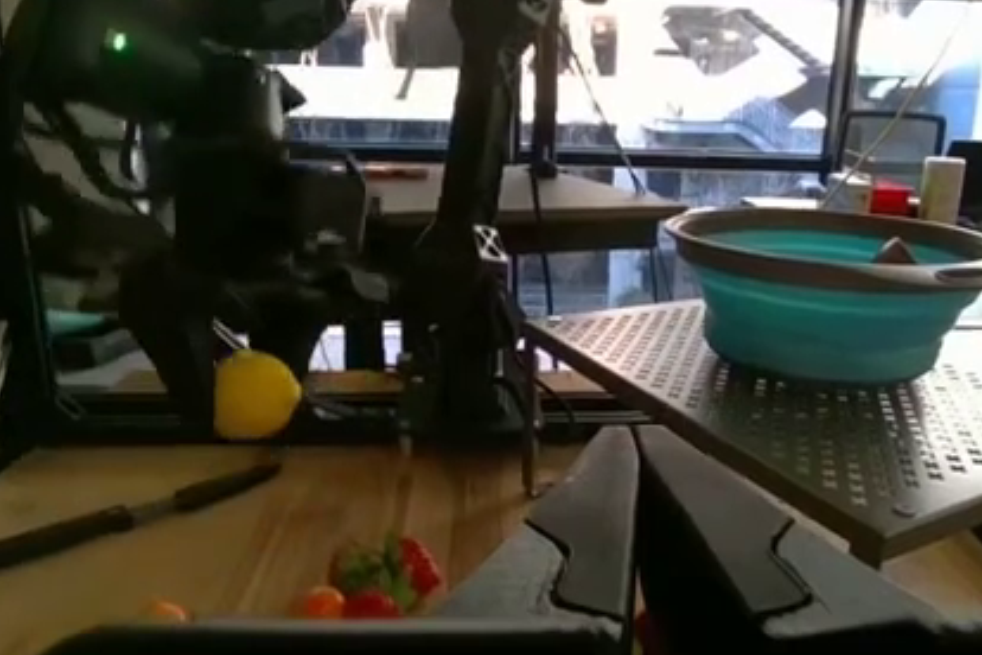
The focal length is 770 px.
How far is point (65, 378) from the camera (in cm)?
65.6
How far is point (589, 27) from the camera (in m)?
3.275
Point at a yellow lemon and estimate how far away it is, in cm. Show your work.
Pixel: (257, 390)
Opposite edges: (217, 395), (302, 395)
Span in the image = 302 - 217 = 85 px
Real span ~ 4.2 cm
Distance = focal length * real span / span in the image = 770 * 4.2 / 85 = 38.0 cm
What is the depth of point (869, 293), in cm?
38.2
